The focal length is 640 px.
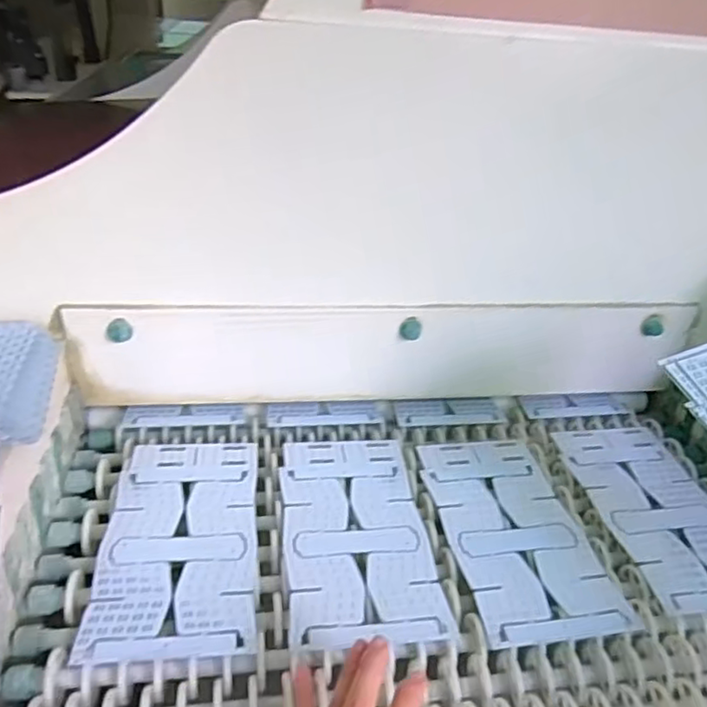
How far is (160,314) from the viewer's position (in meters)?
0.679

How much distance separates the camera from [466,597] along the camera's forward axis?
1.735ft

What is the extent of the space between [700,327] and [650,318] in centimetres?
7.2

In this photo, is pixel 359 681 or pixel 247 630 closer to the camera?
pixel 359 681

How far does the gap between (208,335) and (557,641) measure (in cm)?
45.7

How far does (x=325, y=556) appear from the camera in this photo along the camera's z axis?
0.547m

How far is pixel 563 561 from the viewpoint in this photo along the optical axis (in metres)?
0.566

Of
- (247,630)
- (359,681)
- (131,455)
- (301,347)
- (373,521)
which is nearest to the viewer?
(359,681)

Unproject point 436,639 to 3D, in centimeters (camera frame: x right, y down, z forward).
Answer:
(6.4, 22.2, 49.3)

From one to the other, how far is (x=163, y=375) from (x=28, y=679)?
328mm

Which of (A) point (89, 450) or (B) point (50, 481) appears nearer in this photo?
(B) point (50, 481)

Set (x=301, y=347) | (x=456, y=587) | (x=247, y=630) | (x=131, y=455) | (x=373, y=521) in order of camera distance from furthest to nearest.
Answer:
(x=301, y=347), (x=131, y=455), (x=373, y=521), (x=456, y=587), (x=247, y=630)

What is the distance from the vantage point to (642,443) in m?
0.734

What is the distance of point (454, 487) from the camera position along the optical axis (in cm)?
64.0

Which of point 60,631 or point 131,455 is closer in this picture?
point 60,631

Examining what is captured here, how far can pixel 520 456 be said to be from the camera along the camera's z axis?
0.693 m

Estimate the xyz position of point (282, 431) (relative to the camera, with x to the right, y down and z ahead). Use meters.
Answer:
(-0.079, 0.087, 0.714)

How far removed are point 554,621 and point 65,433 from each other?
48.8 cm

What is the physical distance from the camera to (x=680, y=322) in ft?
2.486

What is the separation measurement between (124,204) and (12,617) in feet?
1.281

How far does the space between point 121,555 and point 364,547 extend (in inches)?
8.11

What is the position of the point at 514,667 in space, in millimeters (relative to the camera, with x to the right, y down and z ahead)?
(124, 241, 489)

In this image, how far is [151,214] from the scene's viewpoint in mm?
662
